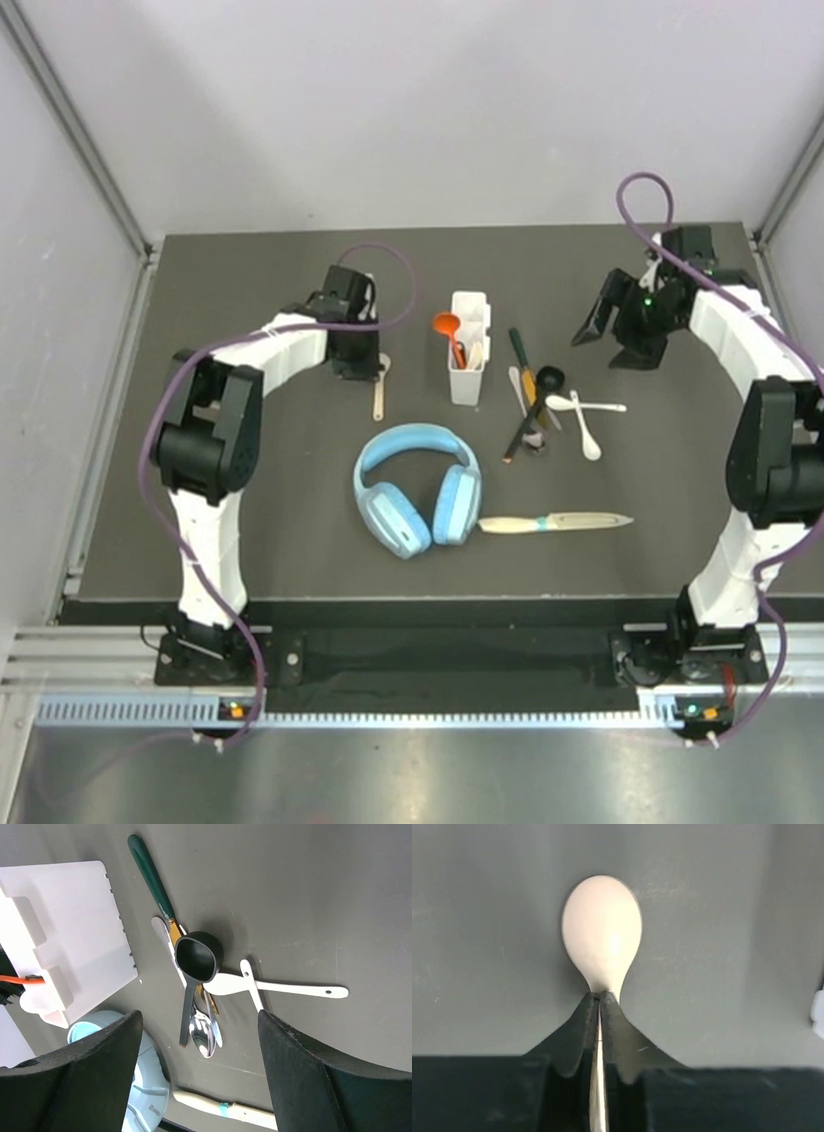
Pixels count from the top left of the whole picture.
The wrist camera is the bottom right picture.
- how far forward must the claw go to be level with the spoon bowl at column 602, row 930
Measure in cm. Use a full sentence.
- The forward offset of the spoon bowl at column 602, row 930 from the gripper's fingertips along the approach axis is 1.3 centimeters.
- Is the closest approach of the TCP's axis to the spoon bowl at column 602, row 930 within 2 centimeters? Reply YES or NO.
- NO
